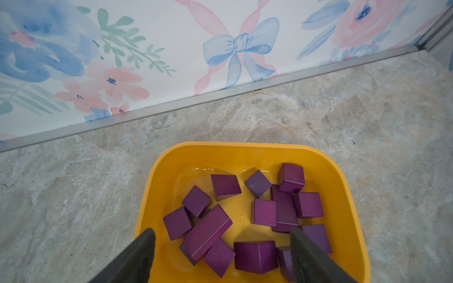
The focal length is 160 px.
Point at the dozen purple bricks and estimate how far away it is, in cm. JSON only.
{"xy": [290, 177], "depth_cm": 22.4}
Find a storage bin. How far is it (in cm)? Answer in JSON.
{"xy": [244, 147], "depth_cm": 21.5}
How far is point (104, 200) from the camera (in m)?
0.251
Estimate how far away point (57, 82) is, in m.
0.256
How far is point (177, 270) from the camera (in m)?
0.206
